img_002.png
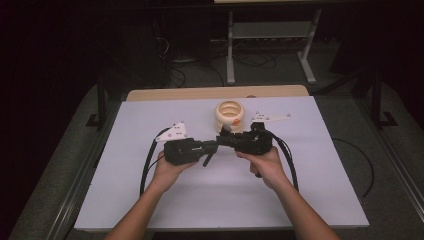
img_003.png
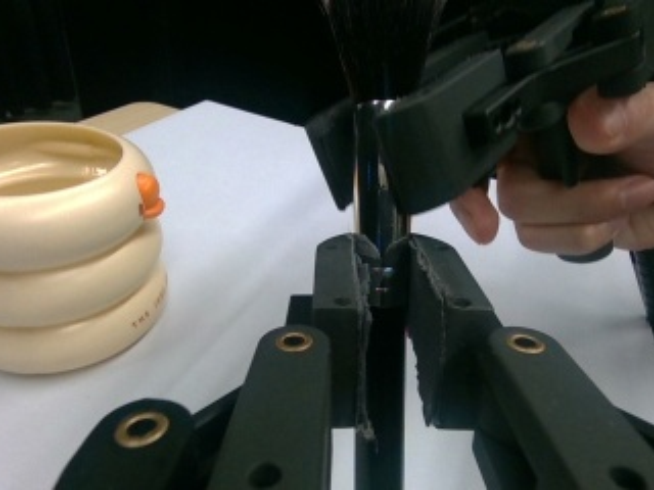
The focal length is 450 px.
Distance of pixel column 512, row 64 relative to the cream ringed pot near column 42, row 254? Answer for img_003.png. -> 18.5 cm
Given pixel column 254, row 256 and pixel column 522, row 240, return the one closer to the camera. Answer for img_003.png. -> pixel column 522, row 240
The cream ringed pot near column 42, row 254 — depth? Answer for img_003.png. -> 18.3 cm
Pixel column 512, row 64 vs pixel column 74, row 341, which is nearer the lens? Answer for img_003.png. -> pixel column 512, row 64
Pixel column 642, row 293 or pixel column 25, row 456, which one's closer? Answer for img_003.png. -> pixel column 25, row 456
